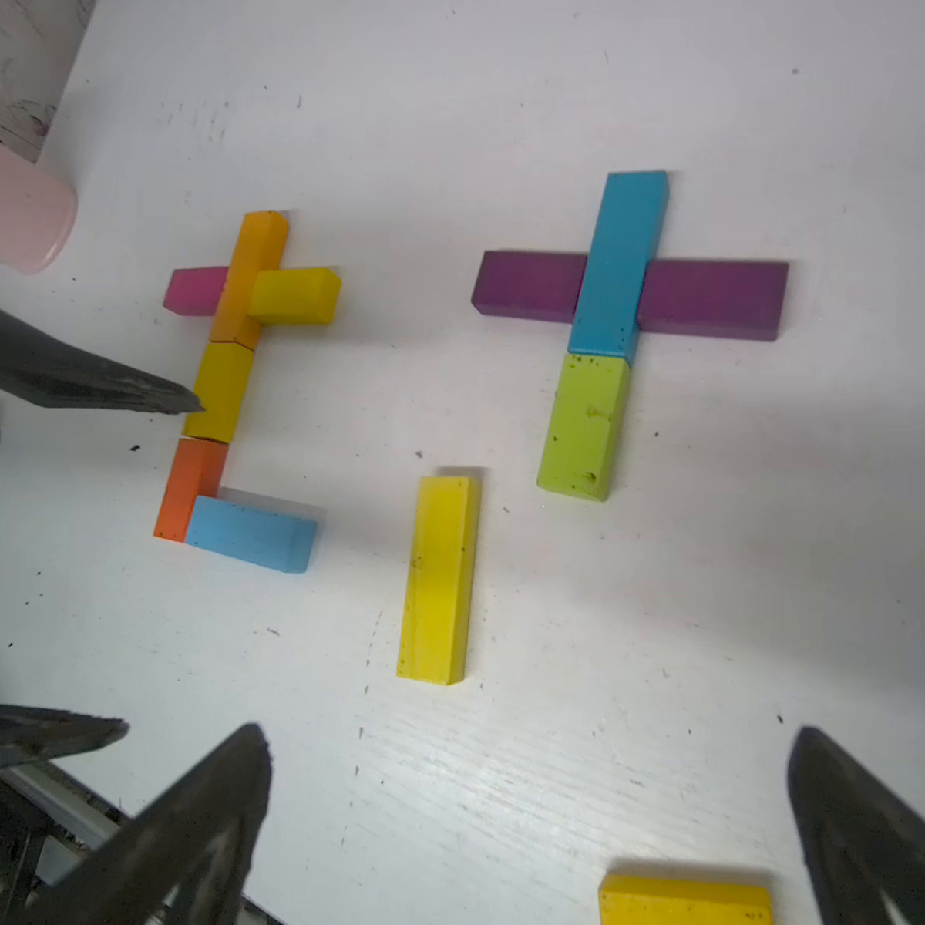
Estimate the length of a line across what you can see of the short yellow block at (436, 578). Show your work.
Physical span ≈ 3.1 cm
Endpoints: (408, 576), (471, 582)
Span in pixels = √((471 - 408)² + (582 - 576)²) = 63 px
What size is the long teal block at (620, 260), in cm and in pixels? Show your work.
Physical span ≈ 9.0 cm
Endpoints: (600, 354), (639, 173)
Span in pixels = √((639 - 600)² + (354 - 173)²) = 185 px
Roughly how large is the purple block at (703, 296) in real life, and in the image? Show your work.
Physical span ≈ 5.9 cm
Endpoints: (641, 292), (783, 302)
Span in pixels = √((783 - 641)² + (302 - 292)²) = 142 px
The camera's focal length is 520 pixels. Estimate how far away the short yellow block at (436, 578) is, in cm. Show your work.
Depth = focal length · physical span / span in pixels = 520 · 3.1 / 63 = 25.6 cm
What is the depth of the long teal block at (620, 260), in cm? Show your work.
Depth = focal length · physical span / span in pixels = 520 · 9.0 / 185 = 25.3 cm
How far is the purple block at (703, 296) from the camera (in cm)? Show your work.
Depth = focal length · physical span / span in pixels = 520 · 5.9 / 142 = 21.6 cm
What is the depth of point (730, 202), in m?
0.252
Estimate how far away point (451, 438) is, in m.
0.280
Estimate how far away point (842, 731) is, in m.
0.189
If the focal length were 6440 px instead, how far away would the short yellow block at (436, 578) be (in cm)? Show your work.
Depth = focal length · physical span / span in pixels = 6440 · 3.1 / 63 = 316.9 cm
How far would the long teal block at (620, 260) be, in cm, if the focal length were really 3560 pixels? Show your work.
Depth = focal length · physical span / span in pixels = 3560 · 9.0 / 185 = 173.2 cm
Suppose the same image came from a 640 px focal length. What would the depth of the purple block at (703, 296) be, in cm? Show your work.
Depth = focal length · physical span / span in pixels = 640 · 5.9 / 142 = 26.6 cm
